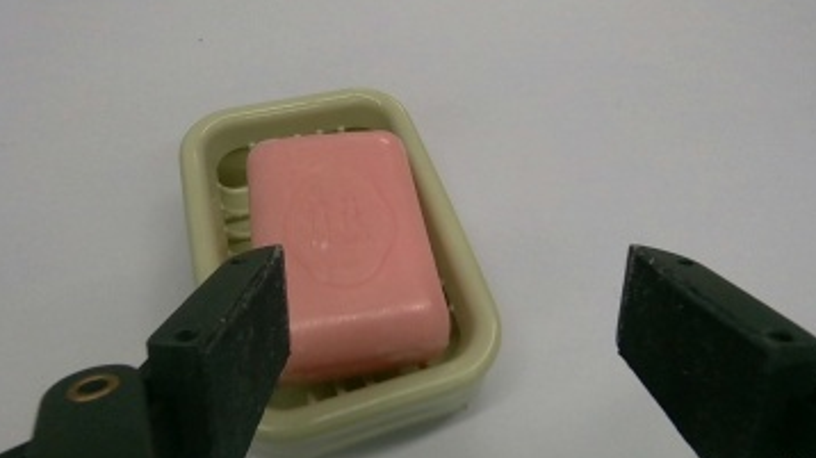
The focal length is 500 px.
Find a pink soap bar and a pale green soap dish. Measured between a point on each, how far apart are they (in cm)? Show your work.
Pink soap bar: at (336, 208), depth ≈ 14.8 cm
Pale green soap dish: at (324, 415), depth ≈ 13.1 cm
Offset in the image plane ≈ 5.6 cm
Depth offset = 14.8 - 13.1 = 1.7 cm
Distance = sqrt(offset in the image plane^2 + depth offset^2) = sqrt(5.6^2 + 1.7^2) = 5.9 cm
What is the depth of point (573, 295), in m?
0.190
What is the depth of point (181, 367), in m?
0.066
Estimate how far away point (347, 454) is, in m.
0.156
